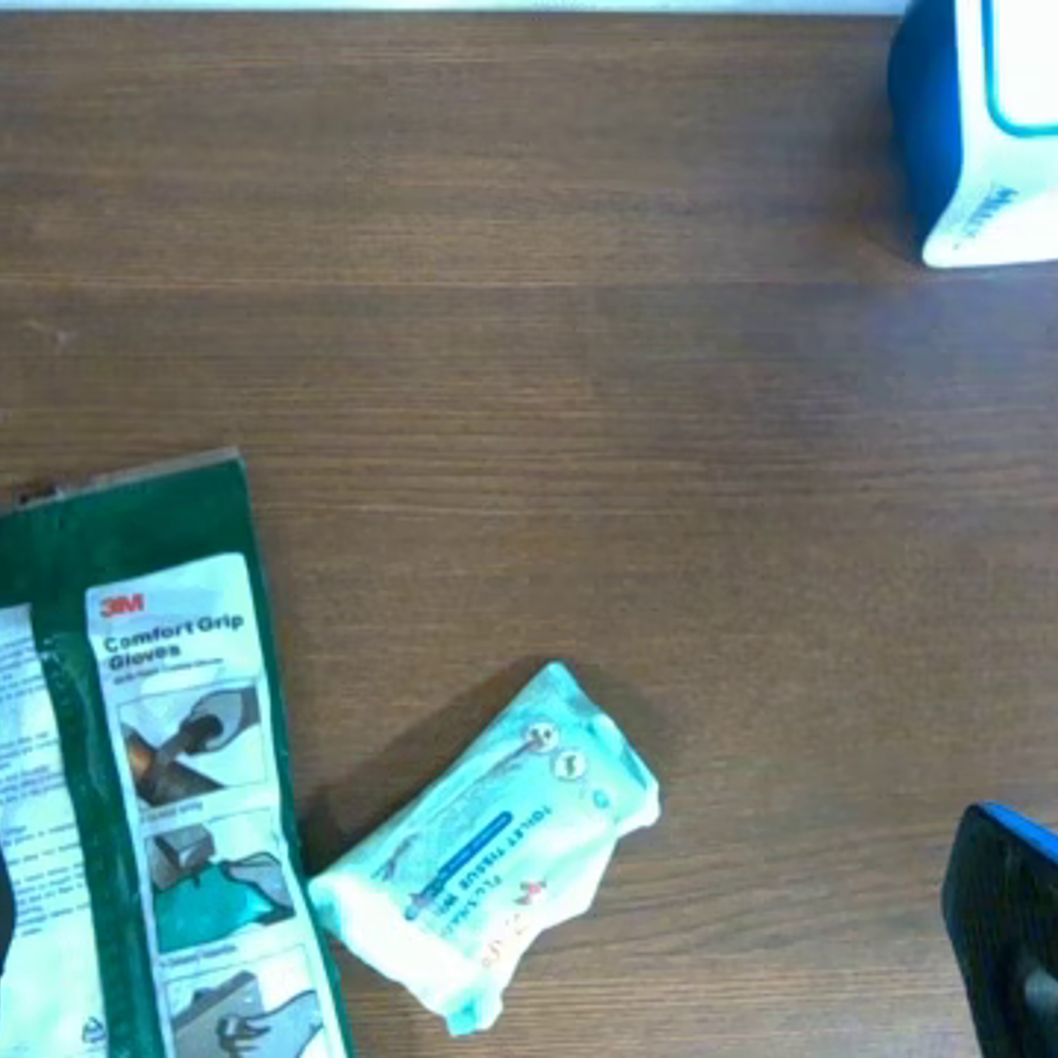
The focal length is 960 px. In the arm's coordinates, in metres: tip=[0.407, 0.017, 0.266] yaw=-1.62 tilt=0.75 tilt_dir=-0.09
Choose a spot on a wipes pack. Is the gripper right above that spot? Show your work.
Wipes pack: pixel (477, 868)
Going straight down, the gripper lands at: (448, 830)
Gap right in the image ≈ 0.010 m
Gap up in the image ≈ -0.012 m
Image right, in the arm's axes = (cos(yaw), sin(yaw)) = (cos(-1.62), sin(-1.62)) = (-0.049, -0.999)
Image up, in the arm's axes = (-sin(yaw), cos(yaw)) = (0.999, -0.049)
Move = gap right * image right + gap up * image up = 0.010 * (-0.049, -0.999) + (-0.012) * (0.999, -0.049) = (-0.012, -0.009) m
Goal = tip + move = (0.407, 0.017) + (-0.012, -0.009) = (0.395, 0.008) m
Length of the move = sqrt((-0.012)^2 + (-0.009)^2) = 0.015 m
Lined up (within 0.02 m)? 0.015 < 0.02, so yes
